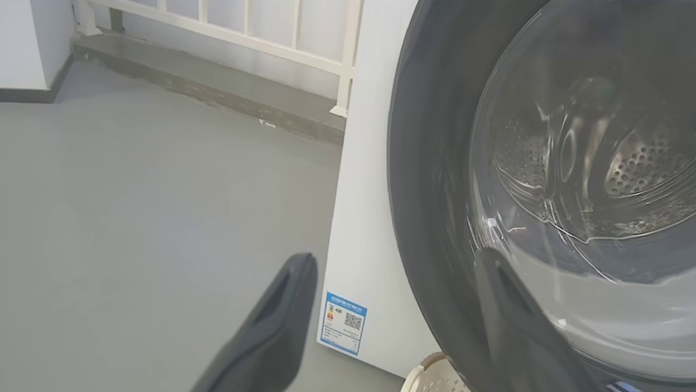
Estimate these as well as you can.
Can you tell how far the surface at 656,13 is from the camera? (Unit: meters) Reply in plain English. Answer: It's roughly 0.317 metres from the lens.
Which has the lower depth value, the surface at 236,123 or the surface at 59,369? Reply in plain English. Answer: That's the surface at 59,369.
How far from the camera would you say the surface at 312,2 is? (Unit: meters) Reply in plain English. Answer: 1.218 metres.
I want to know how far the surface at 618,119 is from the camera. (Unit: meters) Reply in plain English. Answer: The depth is 0.388 metres.
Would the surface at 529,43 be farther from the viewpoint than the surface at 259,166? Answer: No
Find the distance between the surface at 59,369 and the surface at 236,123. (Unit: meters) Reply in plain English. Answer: Roughly 0.897 metres.
